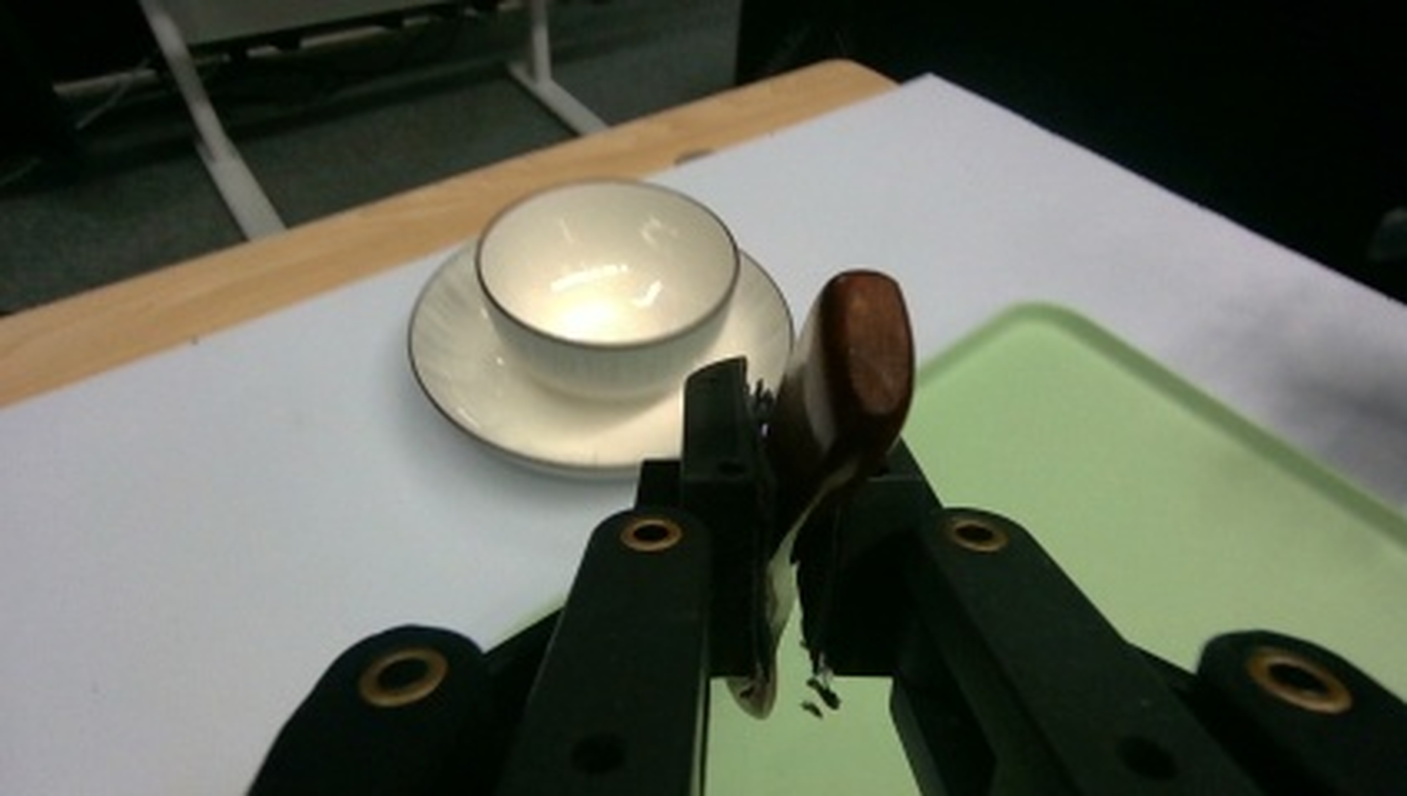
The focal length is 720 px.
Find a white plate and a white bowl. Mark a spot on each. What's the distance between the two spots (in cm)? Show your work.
White plate: at (569, 436), depth ≈ 32.9 cm
White bowl: at (608, 257), depth ≈ 36.0 cm
Offset across the image ≈ 8.9 cm
Depth offset = 36.0 - 32.9 = 3.1 cm
Total distance = sqrt(offset across the image^2 + depth offset^2) = sqrt(8.9^2 + 3.1^2) = 9.4 cm
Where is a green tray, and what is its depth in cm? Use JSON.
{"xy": [1202, 529], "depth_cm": 33.1}
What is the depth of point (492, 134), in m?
1.701
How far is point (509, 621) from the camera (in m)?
0.276
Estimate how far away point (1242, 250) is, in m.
0.495
